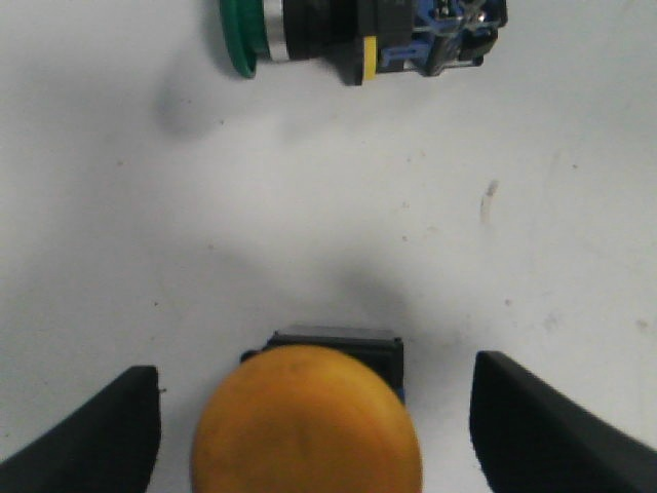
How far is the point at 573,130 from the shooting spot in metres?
0.166

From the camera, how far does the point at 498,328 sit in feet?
0.556

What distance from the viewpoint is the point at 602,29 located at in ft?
0.535

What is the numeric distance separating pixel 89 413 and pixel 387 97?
0.428 feet

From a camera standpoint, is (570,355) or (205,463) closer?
(205,463)

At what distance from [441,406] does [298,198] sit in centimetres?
8.5

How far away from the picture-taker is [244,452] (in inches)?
3.93

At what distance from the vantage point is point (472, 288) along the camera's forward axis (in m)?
0.170

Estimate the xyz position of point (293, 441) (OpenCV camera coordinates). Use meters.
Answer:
(-0.007, 0.042, 0.099)

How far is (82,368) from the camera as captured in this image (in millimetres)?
182

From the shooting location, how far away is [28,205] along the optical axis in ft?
0.605

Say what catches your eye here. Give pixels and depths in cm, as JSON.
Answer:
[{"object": "yellow button", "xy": [307, 430], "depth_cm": 9.9}]

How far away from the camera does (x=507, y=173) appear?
169 millimetres

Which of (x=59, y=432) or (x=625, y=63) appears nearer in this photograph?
(x=59, y=432)

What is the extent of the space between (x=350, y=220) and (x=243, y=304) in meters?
0.047

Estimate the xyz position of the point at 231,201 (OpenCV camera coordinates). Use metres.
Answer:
(-0.034, -0.008, 0.177)

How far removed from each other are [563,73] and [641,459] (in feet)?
0.422

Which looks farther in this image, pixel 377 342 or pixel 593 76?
pixel 593 76
